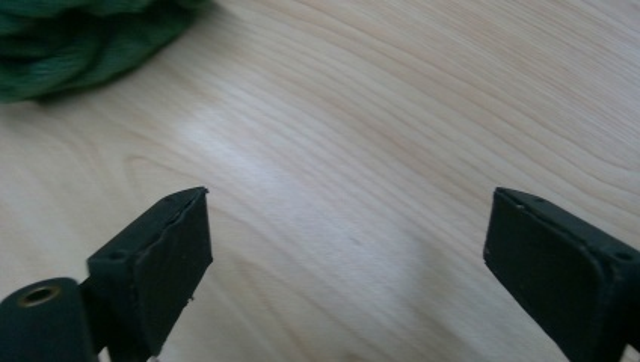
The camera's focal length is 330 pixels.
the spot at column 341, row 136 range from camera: 14.1 centimeters
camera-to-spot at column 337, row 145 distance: 14.0 centimeters
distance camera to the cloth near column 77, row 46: 12.8 centimeters
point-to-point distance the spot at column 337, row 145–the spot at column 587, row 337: 10.0 centimeters
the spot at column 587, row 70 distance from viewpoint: 15.6 centimeters
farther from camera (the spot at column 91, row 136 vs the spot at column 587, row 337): the spot at column 91, row 136
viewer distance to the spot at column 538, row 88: 15.2 centimeters
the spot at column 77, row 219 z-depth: 12.7 centimeters
